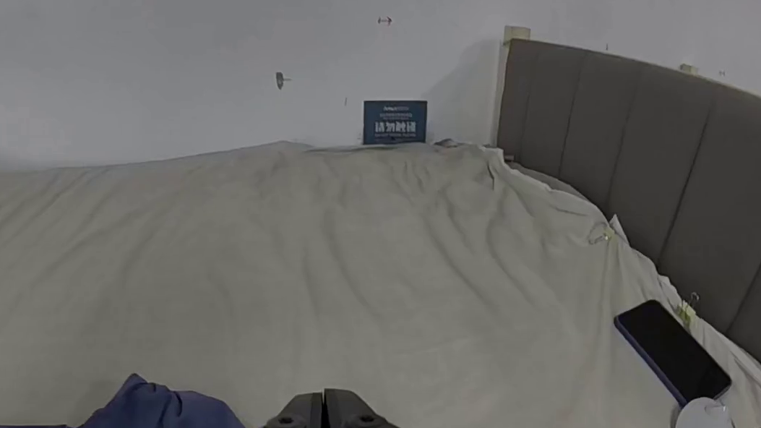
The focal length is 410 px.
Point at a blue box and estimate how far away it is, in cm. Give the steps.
Position in the image: (390, 121)
Edges: (363, 122), (425, 122)
Size in the image = 425 - 363 = 62 px
Actual size: about 17.5 cm
Distance from the camera = focal length * actual size / size in the image = 410 * 17.5 / 62 = 115.7 cm
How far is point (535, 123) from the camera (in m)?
0.829
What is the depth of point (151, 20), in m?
0.912
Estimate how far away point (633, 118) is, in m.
0.526
